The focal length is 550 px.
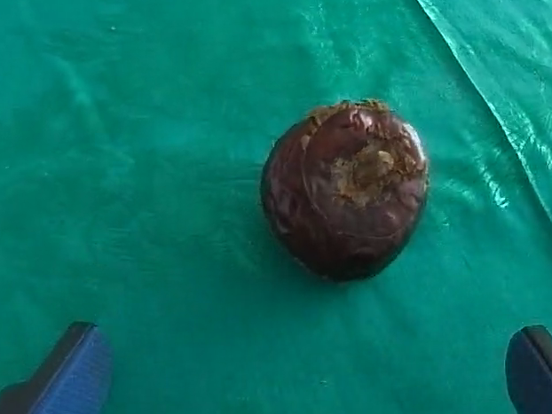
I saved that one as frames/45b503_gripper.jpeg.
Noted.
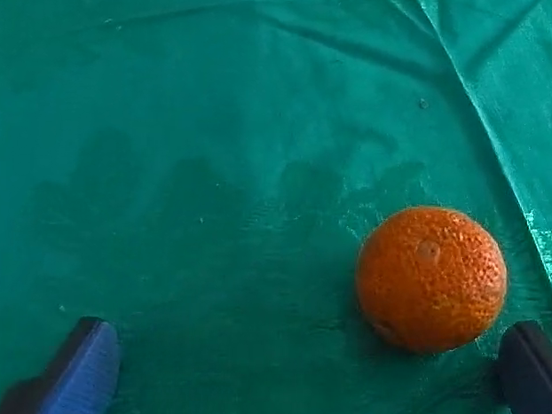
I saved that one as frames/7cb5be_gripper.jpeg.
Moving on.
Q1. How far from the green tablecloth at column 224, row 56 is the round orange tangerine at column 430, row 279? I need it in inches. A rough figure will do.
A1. roughly 4 in

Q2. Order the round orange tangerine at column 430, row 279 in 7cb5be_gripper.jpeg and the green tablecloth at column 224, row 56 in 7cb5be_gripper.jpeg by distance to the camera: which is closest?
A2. It looks like the round orange tangerine is nearer.

